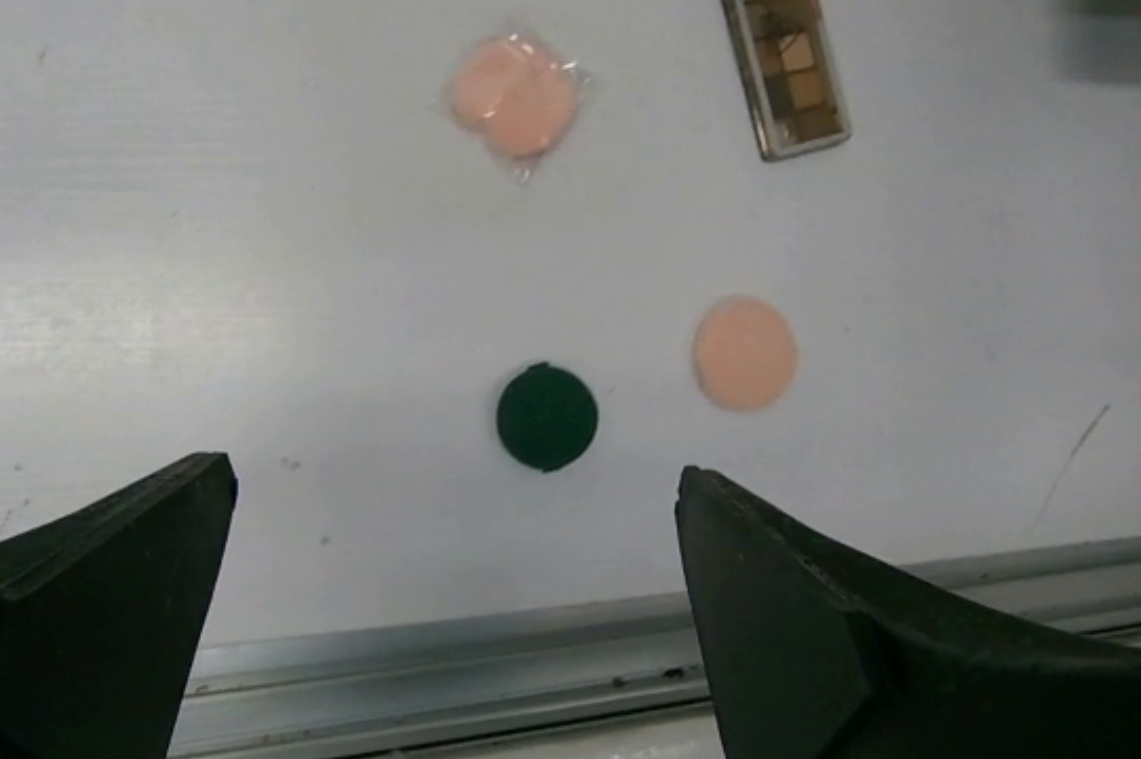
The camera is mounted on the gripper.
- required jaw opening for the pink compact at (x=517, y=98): 5.9 cm
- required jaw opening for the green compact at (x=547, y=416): 5.2 cm
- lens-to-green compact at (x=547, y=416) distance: 41.6 cm
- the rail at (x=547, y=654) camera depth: 42.9 cm
